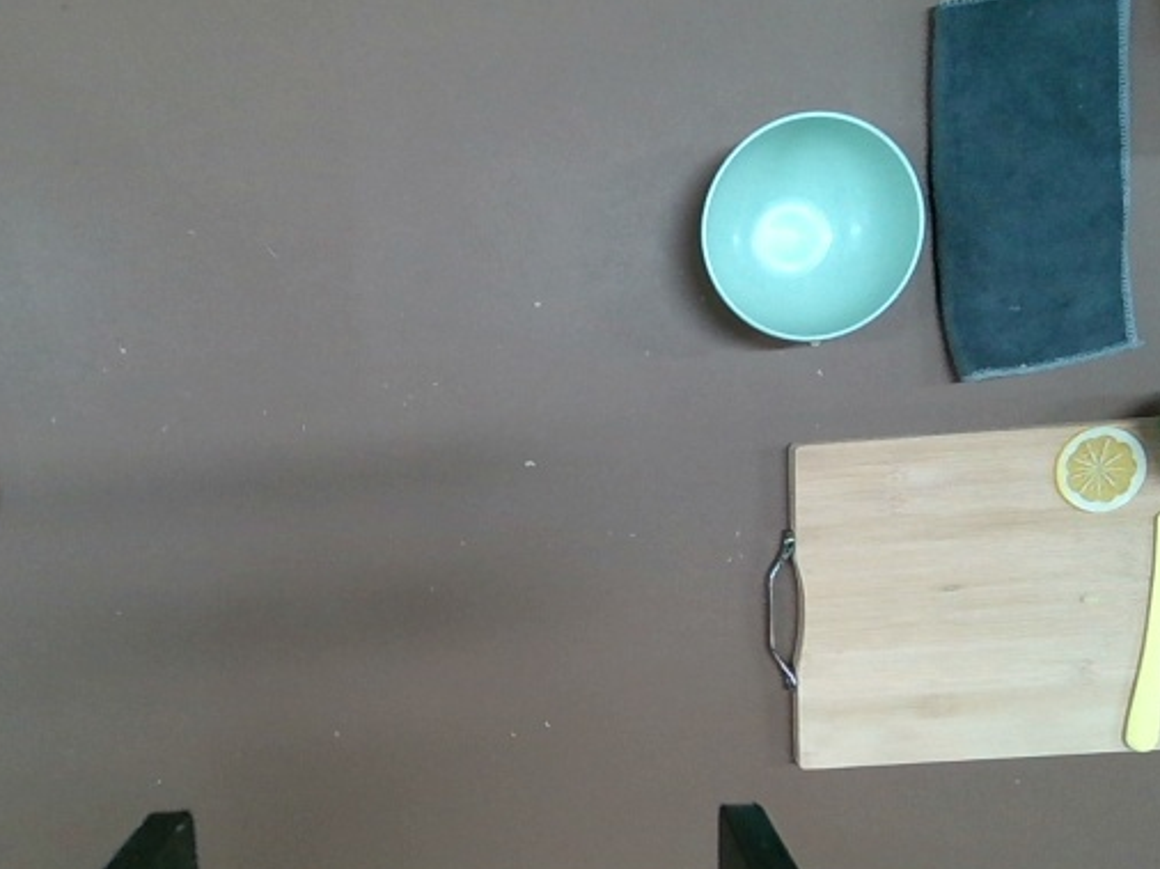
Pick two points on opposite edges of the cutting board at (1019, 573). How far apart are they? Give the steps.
Actual size: about 23.5 cm
Endpoints: (1015, 430), (1025, 756)
Size in pixels = sqrt((1025 - 1015)^2 + (756 - 430)^2) = 326 px
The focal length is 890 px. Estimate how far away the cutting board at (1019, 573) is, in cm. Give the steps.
Depth = focal length * actual size / size in pixels = 890 * 23.5 / 326 = 64.2 cm
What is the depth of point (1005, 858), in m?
0.655
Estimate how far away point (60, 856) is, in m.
0.688
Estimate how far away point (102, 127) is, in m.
0.587
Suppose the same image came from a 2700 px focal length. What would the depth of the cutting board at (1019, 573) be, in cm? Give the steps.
Depth = focal length * actual size / size in pixels = 2700 * 23.5 / 326 = 194.6 cm
